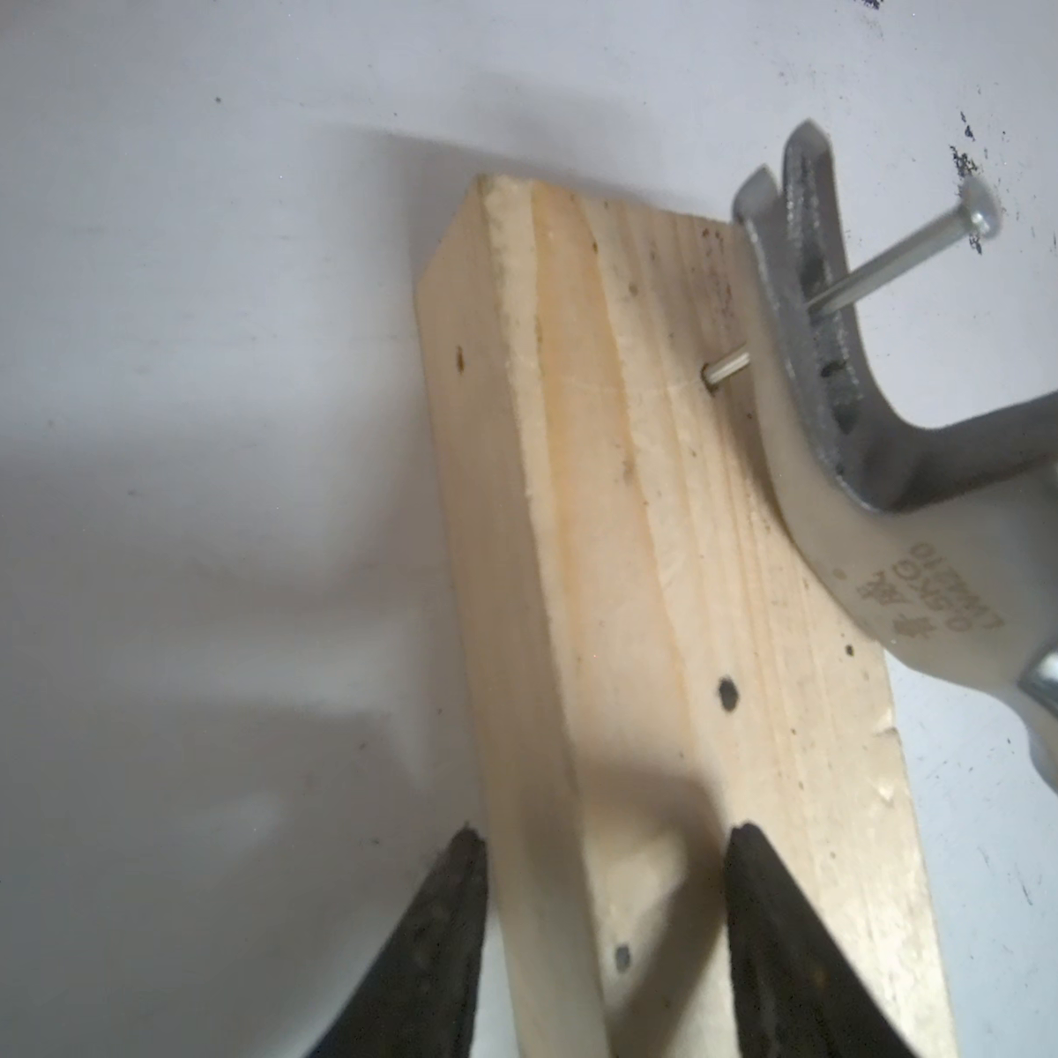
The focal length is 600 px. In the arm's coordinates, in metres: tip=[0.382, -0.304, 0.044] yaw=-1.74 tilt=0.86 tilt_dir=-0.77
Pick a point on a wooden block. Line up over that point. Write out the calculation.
Wooden block: pixel (678, 685)
Going straight down, the gripper lands at: (601, 853)
Gap right in the picture ≈ 0.009 m
Gap up in the picture ≈ 0.025 m
Picture right, in the arm's axes = (cos(yaw), sin(yaw)) = (cos(-1.74), sin(-1.74)) = (-0.168, -0.986)
Picture up, in the arm's axes = (-sin(yaw), cos(yaw)) = (0.986, -0.168)
Move = gap right · picture right + gap up · picture up = 0.009 · (-0.168, -0.986) + 0.025 · (0.986, -0.168) = (0.023, -0.013) m
Target = tip + move = (0.382, -0.304) + (0.023, -0.013) = (0.405, -0.317) m
Distance to move = √(0.023² + (-0.013)²) = 0.026 m
Lined up before the move (within 0.02 m)? 0.026 ≥ 0.02, so no
